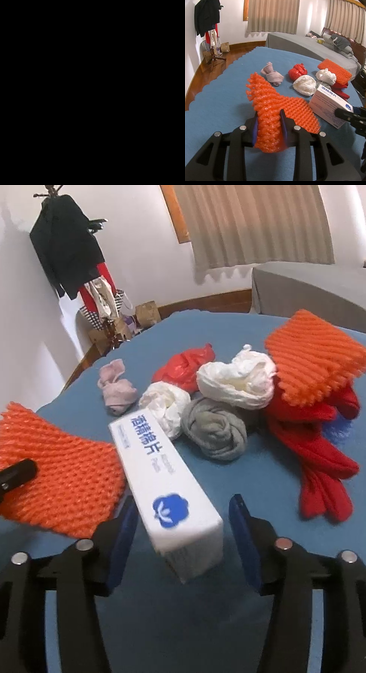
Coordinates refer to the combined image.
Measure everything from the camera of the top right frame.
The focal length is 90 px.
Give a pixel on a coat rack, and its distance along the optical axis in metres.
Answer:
(212, 52), 1.140 metres

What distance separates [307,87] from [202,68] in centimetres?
170.2

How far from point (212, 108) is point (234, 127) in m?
0.079

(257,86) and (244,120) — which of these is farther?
(244,120)

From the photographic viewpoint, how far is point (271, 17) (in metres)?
1.713

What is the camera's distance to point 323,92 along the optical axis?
152 millimetres

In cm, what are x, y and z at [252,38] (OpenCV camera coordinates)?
(-62.7, -145.0, 202.0)

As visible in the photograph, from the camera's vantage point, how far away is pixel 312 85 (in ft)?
0.677

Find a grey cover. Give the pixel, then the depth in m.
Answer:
(304, 43), 1.092 m

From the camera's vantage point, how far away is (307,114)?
153mm

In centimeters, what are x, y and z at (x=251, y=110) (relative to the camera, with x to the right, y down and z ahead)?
(-5.3, 4.3, 17.9)

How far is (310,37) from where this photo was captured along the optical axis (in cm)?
250.1

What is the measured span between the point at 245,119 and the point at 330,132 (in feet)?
0.636

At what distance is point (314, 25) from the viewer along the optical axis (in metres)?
2.385

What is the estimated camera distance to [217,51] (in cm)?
153.2

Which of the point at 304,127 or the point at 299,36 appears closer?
the point at 304,127

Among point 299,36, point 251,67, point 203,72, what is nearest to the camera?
point 251,67

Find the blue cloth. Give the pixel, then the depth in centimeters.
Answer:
(214,111), 15.8 centimeters

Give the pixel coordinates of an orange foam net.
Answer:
[269,105]

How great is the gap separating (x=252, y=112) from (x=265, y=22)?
246.6cm

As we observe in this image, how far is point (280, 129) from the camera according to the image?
0.093 meters
